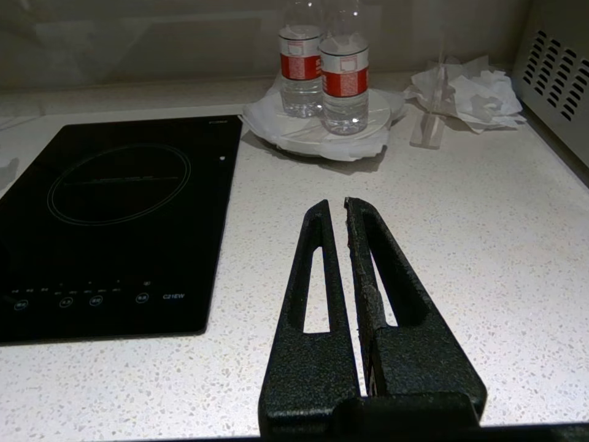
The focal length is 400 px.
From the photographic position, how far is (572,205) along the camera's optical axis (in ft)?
1.48

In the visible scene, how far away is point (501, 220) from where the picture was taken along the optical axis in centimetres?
44.1

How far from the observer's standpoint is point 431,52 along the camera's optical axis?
0.66 metres

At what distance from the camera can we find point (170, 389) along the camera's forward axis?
0.32 meters

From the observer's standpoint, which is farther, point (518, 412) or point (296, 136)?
point (296, 136)

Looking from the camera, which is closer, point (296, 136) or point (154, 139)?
point (296, 136)

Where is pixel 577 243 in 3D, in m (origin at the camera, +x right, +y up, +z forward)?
(0.305, -0.024, 0.408)

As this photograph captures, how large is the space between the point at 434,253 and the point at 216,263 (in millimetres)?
229

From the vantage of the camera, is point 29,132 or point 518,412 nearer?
point 518,412

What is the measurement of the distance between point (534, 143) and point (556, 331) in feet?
1.07

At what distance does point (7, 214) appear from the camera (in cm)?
50.3

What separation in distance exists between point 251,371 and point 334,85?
35.7 centimetres

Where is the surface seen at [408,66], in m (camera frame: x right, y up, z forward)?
(0.197, 0.266, 0.673)

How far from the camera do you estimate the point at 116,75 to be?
685 mm

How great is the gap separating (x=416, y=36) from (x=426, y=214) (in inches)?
13.88

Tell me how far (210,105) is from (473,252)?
49.5 centimetres

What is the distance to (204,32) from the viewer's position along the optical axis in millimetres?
642

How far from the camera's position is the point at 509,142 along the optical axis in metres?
0.56

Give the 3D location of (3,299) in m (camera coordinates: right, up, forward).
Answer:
(-0.287, -0.078, 0.400)

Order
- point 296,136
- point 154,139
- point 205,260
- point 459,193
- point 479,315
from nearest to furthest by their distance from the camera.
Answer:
point 479,315
point 205,260
point 459,193
point 296,136
point 154,139

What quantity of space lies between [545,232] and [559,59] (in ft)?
0.84

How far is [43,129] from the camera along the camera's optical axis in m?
0.67

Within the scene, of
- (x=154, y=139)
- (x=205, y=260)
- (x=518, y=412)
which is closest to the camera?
(x=518, y=412)
